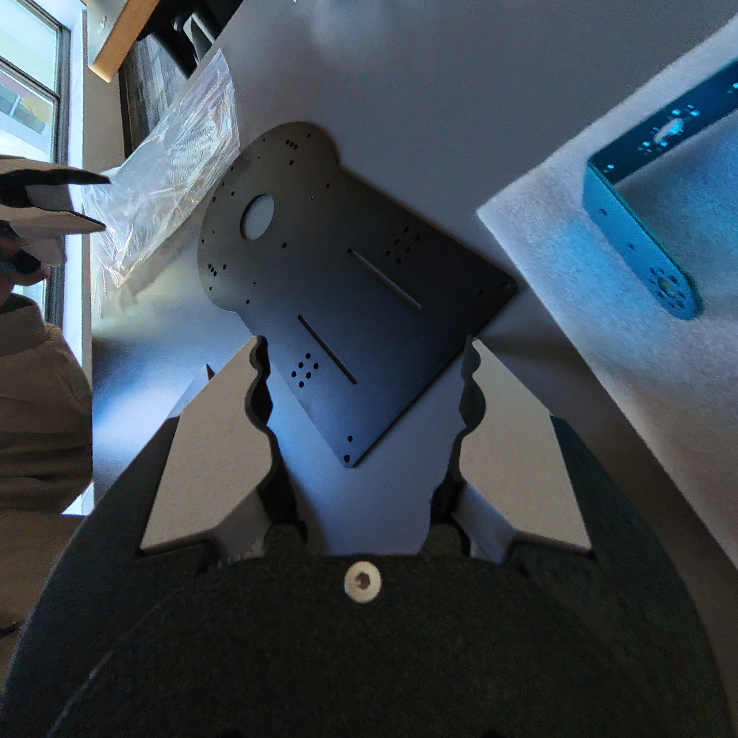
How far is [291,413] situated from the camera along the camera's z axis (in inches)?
7.92

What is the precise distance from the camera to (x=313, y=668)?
4.1cm

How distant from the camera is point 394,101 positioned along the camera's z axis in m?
0.20

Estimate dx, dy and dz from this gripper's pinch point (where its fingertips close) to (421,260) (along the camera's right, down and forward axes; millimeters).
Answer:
(30, -45, 19)

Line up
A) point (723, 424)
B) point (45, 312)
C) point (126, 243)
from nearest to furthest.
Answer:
1. point (723, 424)
2. point (126, 243)
3. point (45, 312)

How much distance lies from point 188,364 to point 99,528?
23.4cm

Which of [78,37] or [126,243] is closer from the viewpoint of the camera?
[126,243]

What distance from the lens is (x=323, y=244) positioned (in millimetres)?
211

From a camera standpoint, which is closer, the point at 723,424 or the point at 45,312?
the point at 723,424

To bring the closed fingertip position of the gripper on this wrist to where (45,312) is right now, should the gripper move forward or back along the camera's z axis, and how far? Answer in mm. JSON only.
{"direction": "forward", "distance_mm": 1552}

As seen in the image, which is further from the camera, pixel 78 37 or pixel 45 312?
pixel 78 37

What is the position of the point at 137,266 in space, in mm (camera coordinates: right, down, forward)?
(-263, -117, 352)

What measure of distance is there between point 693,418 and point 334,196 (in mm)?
219

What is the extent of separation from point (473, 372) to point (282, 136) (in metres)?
0.26

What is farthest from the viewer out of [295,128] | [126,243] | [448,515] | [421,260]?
[126,243]

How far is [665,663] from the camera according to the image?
44 millimetres

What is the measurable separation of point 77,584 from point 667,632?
0.10 meters

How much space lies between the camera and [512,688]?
1.56 inches

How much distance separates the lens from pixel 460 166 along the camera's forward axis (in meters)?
0.17

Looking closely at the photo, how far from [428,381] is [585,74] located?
0.16m

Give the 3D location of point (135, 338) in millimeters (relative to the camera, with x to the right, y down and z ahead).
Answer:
(-244, -32, 324)

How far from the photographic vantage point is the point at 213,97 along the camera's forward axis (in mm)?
324

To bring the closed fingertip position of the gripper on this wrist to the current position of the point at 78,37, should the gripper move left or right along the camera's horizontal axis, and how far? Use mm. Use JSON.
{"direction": "left", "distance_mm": 2585}

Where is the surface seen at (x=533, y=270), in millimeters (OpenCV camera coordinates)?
(74, -45, 139)

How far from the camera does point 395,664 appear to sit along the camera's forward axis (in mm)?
41

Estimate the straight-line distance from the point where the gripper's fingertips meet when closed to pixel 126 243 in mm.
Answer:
392

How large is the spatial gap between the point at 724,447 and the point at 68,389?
0.63m
